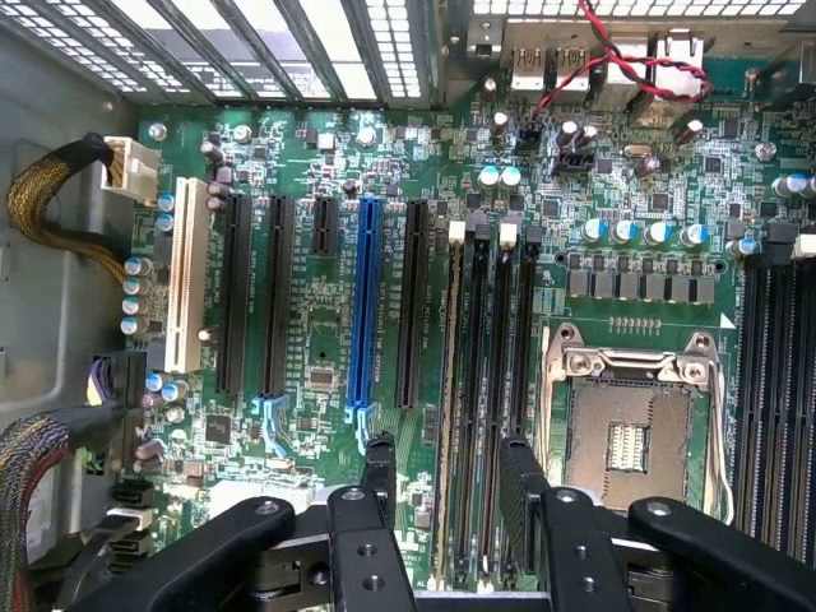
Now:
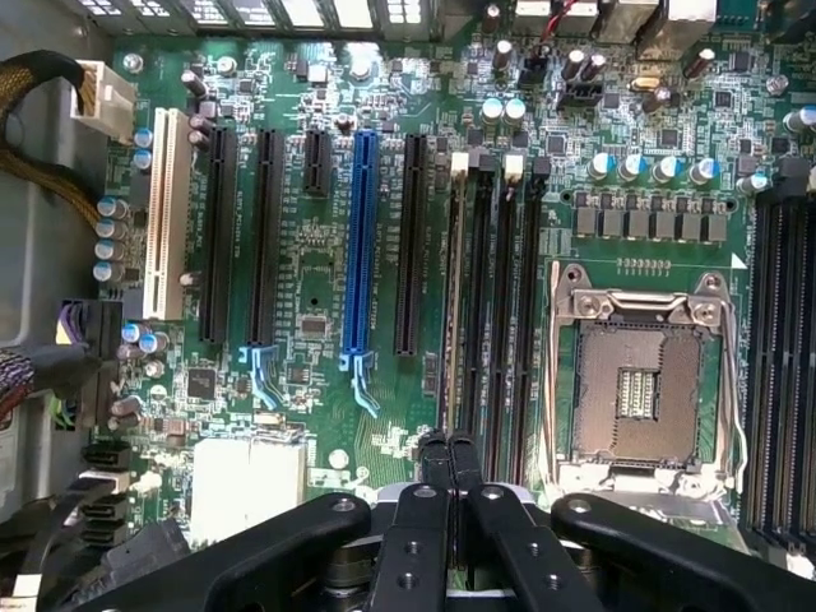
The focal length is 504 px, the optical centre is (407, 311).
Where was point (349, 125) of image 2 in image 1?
[355, 189]
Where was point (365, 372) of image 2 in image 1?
[368, 424]
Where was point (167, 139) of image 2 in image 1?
[187, 206]
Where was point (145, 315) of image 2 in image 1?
[167, 369]
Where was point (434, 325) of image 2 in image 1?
[433, 379]
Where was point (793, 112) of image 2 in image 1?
[782, 178]
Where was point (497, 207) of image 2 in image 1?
[494, 267]
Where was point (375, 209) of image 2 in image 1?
[379, 269]
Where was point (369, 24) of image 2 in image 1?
[373, 96]
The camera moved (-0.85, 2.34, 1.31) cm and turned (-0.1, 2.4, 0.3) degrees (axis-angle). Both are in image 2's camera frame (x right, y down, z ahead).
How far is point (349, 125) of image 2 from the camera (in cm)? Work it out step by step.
Match in image 1: (355, 189)
Lens distortion: small
Corrected for the turn = (355, 189) rotated by (0.1, -2.4, -0.3) degrees = (333, 188)
Disparity in y = 188 - 125 = 63 px
Pixels from centre = 188 - 311 = -123 px
Depth = (focal length * move down - pixels from centre * move ahead) / disparity = (504 * 2.34 - (-123) * 1.31) / 63 = (1179.36 - (-161.13)) / 63 = 1340.49 / 63 = 21.3 cm
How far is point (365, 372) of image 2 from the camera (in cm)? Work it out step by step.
Match in image 1: (368, 424)
Lens distortion: small
Corrected for the turn = (368, 424) rotated by (0.1, -2.4, -0.3) degrees = (347, 424)
Disparity in y = 424 - 372 = 52 px
Pixels from centre = 424 - 311 = 113 px
Depth = (focal length * move down - pixels from centre * move ahead) / disparity = (504 * 2.34 - 113 * 1.31) / 52 = (1179.36 - 148.03) / 52 = 1031.33 / 52 = 19.8 cm
